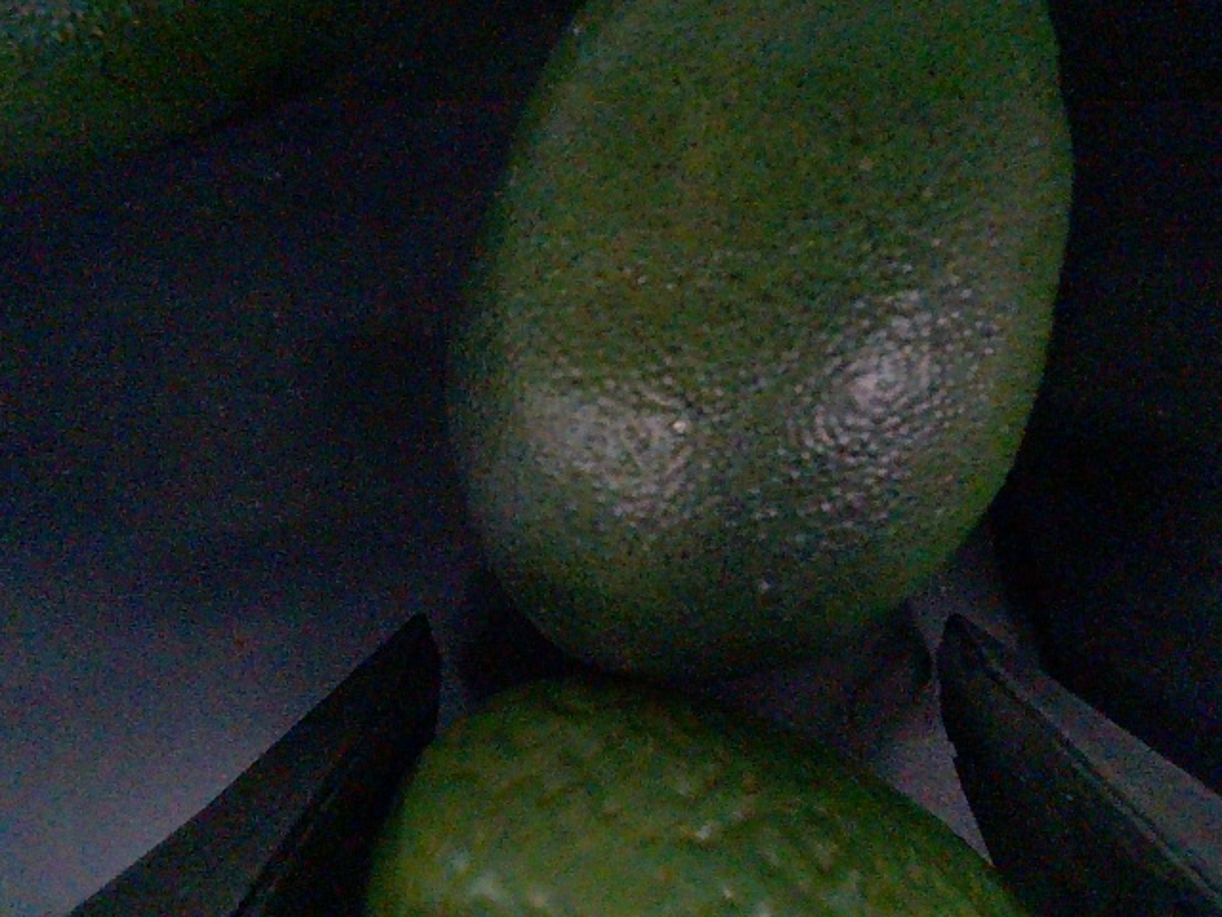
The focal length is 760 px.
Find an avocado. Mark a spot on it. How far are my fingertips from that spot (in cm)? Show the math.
Where the fingertips would meet: at (671, 638), depth ≈ 10.0 cm
Avocado: at (753, 333), depth ≈ 5.9 cm
Forward = object depth - fingertip depth = 5.9 - 10.0 = -4.1 cm
Right of the fingertips ≈ 0.3 cm
Down from the fingertips ≈ -3.3 cm
Total distance = √(forward² + right² + down²) = √((-4.1)² + 0.3² + (-3.3)²) = 5.3 cm
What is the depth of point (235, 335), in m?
0.109
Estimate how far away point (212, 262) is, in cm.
11.0
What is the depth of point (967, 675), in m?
0.092
